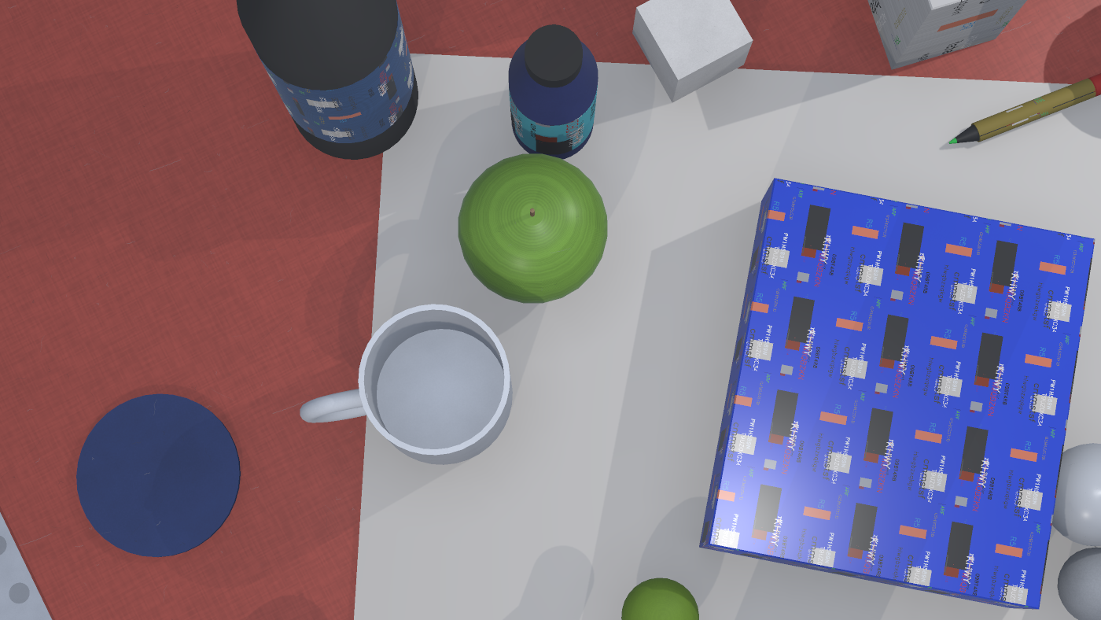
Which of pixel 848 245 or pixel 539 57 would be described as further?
pixel 848 245

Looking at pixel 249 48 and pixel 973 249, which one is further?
pixel 249 48

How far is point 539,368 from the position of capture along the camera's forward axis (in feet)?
3.440

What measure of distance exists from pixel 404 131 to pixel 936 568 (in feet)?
1.276

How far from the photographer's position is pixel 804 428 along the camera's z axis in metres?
0.982

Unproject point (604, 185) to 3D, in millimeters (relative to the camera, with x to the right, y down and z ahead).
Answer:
(31, -73, 1065)

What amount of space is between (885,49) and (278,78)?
0.371 meters

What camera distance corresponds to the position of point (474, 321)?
0.974 metres

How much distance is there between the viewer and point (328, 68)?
882 mm

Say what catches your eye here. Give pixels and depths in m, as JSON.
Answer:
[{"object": "marker", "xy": [1031, 110], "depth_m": 1.060}, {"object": "coaster", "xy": [158, 475], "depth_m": 1.037}]

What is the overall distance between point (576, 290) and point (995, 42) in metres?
0.290

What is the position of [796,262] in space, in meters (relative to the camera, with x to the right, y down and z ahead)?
(0.134, -0.026, 0.995)

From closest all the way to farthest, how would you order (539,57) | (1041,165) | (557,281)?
1. (539,57)
2. (557,281)
3. (1041,165)

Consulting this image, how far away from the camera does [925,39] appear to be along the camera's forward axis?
1.028 meters

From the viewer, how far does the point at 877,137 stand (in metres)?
1.070

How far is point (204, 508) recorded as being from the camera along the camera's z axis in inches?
40.73

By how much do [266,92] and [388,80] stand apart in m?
0.147

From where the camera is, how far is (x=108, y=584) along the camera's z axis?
103.2cm
